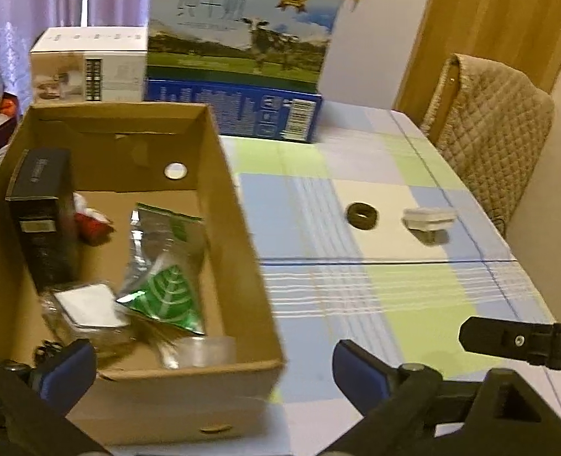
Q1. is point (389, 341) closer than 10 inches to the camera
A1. No.

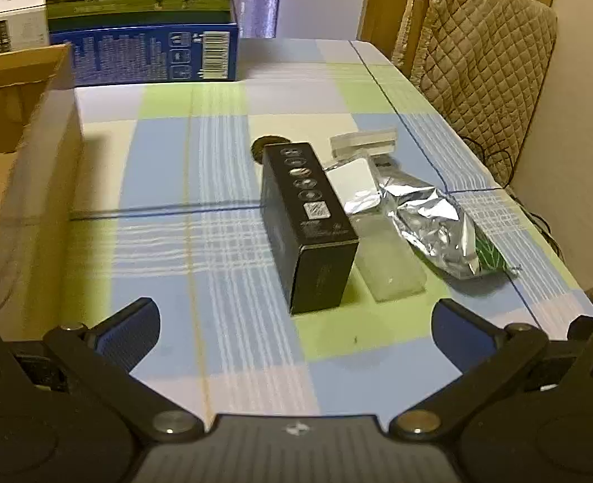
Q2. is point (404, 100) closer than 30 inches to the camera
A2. Yes.

